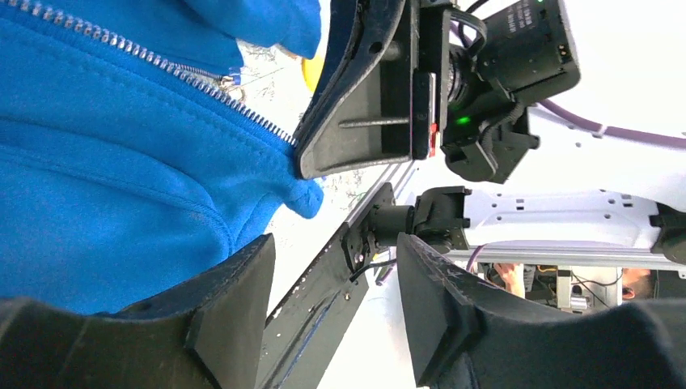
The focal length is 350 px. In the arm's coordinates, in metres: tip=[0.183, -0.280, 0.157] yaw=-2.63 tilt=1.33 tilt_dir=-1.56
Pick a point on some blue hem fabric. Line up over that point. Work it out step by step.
Blue hem fabric: at (112, 115)
Going straight down, the gripper lands at: (126, 240)
Error right in the image ≈ -0.063 m
Error up in the image ≈ 0.043 m
Image right, in the arm's axes = (cos(yaw), sin(yaw)) = (cos(-2.63), sin(-2.63)) = (-0.872, -0.490)
Image up, in the arm's axes = (-sin(yaw), cos(yaw)) = (0.490, -0.872)
Move = error right × image right + error up × image up = -0.063 × (-0.872, -0.490) + 0.043 × (0.490, -0.872) = (0.076, -0.007) m
Target = tip + move = (0.183, -0.280) + (0.076, -0.007) = (0.259, -0.287) m
Distance to move = √(0.076² + (-0.007)²) = 0.076 m
Lined up before moving (within 0.02 m)? 0.076 ≥ 0.02, so no
